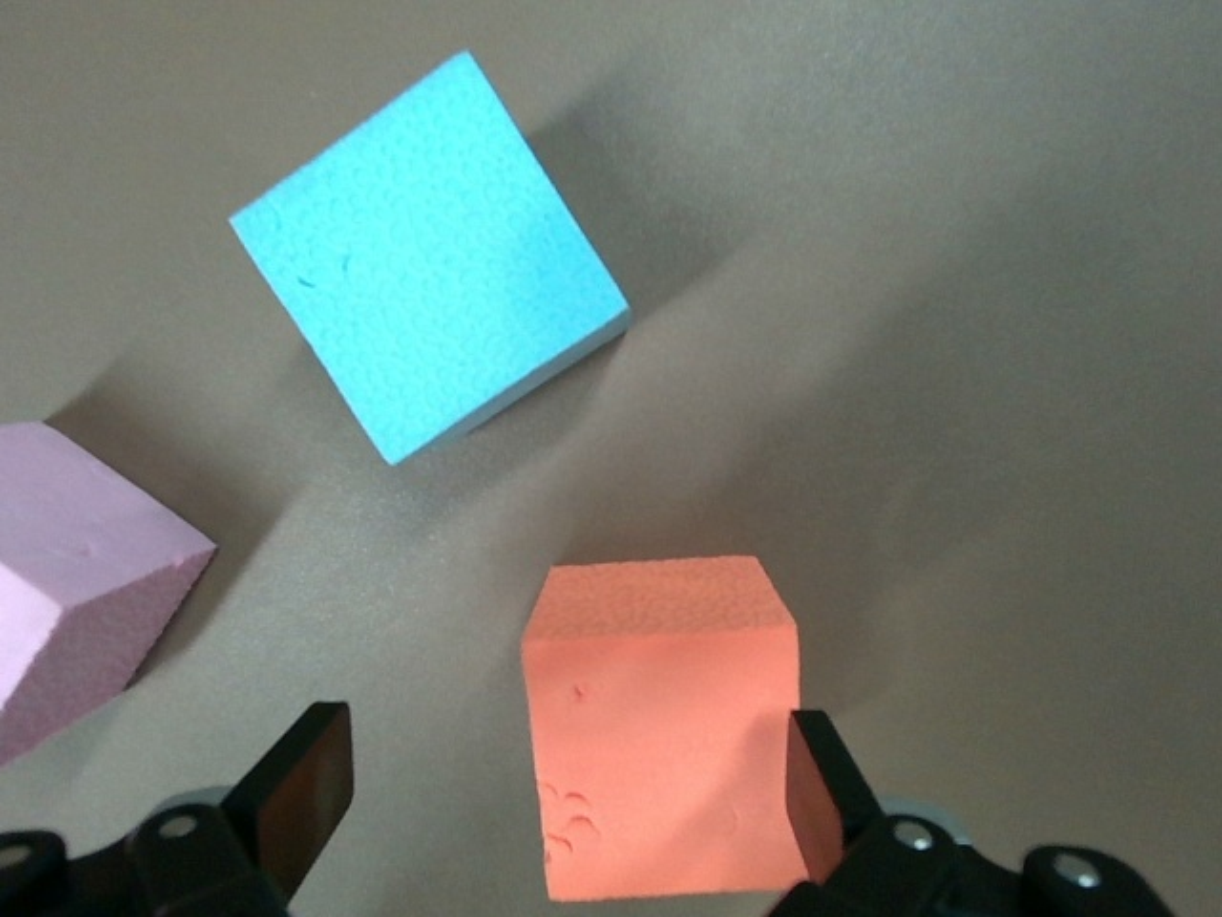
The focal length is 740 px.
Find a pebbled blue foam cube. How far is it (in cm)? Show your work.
Location: (426, 256)
Opposite edges: (310, 341), (552, 185)
Size in pixels = √((552 - 310)² + (341 - 185)²) = 288 px
Actual size ≈ 5.8 cm
Depth = focal length × actual size / size in pixels = 740 × 5.8 / 288 = 14.9 cm
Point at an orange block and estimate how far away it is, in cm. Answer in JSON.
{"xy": [659, 663], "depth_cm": 15.5}
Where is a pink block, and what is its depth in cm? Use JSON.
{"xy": [100, 562], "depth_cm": 18.0}
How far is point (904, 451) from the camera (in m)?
0.209
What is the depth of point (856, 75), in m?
0.197
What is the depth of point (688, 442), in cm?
21.1
